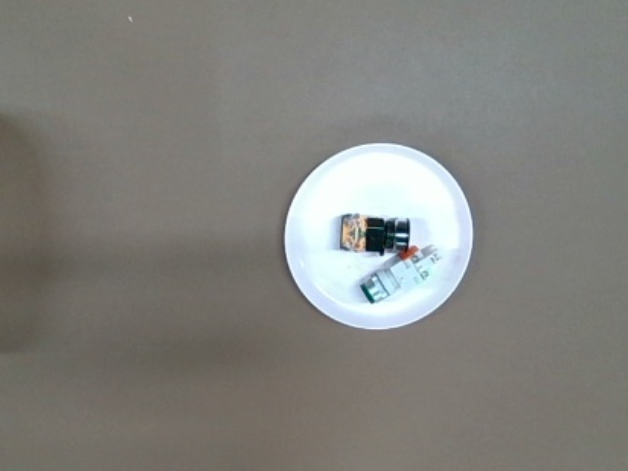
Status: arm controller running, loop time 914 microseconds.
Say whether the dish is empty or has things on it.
It has two small parts lying on it.
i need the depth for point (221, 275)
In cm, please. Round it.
61 cm
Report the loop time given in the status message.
The loop time is 914 microseconds.
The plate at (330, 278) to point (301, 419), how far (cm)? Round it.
16 cm
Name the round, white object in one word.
Plate
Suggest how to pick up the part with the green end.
Grip it gently across its body.
